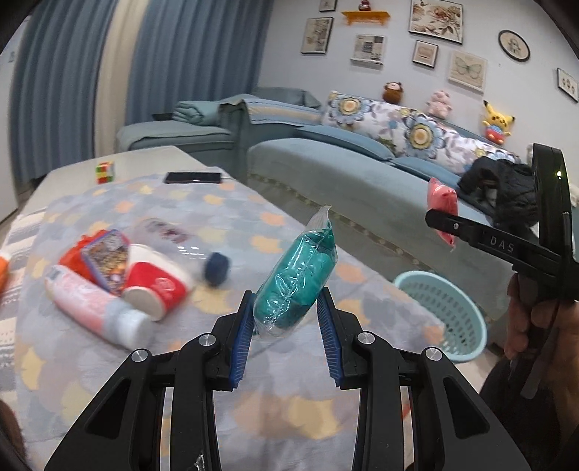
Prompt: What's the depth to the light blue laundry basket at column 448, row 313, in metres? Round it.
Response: 0.46

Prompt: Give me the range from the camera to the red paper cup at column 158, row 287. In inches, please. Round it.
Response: 8

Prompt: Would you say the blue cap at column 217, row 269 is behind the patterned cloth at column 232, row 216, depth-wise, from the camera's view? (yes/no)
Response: no

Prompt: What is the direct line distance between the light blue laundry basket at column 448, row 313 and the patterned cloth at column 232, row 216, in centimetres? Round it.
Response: 58

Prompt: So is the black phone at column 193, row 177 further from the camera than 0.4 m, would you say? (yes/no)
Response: yes

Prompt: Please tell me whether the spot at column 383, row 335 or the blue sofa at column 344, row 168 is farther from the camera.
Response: blue sofa at column 344, row 168

